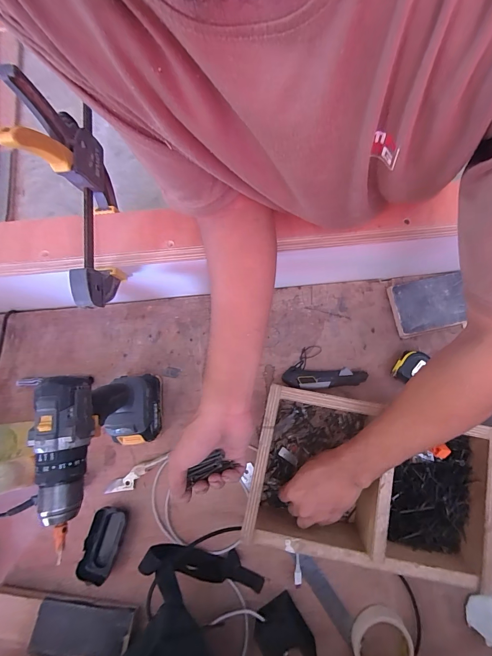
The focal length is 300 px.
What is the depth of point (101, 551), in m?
0.486
